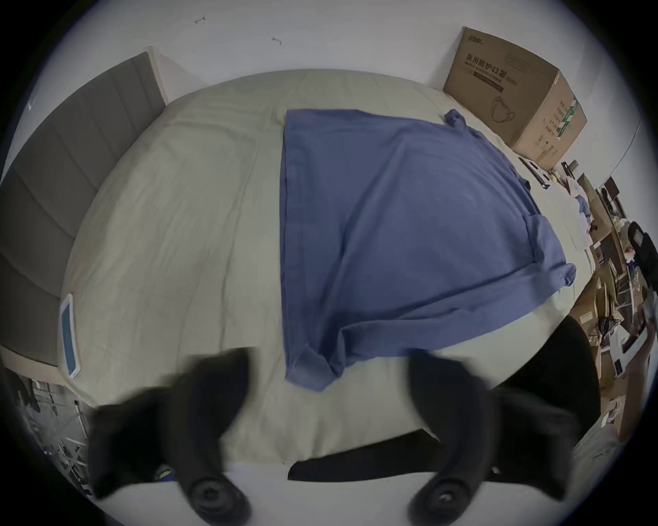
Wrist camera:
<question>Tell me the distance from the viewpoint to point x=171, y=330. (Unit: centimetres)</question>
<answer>16.0 cm.</answer>
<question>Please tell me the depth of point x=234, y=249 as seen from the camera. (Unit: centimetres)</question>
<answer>20.2 cm.</answer>
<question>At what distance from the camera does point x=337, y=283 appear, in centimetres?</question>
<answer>19.3 cm.</answer>
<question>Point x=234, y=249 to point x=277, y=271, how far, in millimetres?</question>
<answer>59 mm.</answer>
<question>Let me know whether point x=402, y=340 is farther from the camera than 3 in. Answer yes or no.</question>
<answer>Yes.</answer>
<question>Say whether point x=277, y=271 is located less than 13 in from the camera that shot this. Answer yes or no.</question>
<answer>Yes.</answer>
